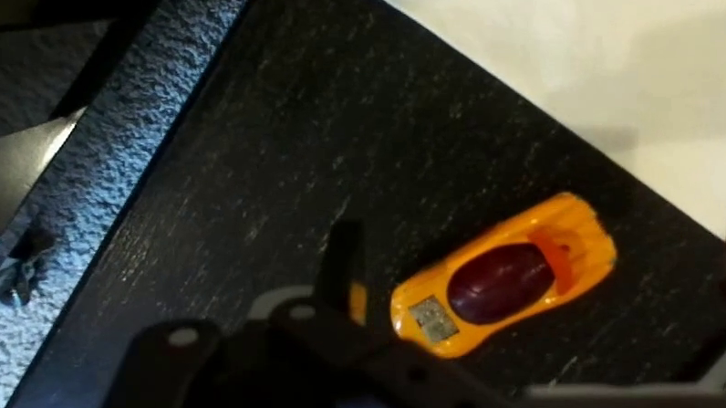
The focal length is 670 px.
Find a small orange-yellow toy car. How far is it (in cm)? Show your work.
Pixel: (504, 278)
Edges: (479, 238), (520, 319)
Size in pixels = √((520 − 479)² + (319 − 238)²) = 91 px
True size ≈ 2.7 cm
Distance = focal length × true size / size in pixels = 670 × 2.7 / 91 = 19.9 cm
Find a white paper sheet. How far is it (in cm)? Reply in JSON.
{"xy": [654, 12], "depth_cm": 18.8}
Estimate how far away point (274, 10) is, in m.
0.200
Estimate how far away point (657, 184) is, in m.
0.202
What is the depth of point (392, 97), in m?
0.203
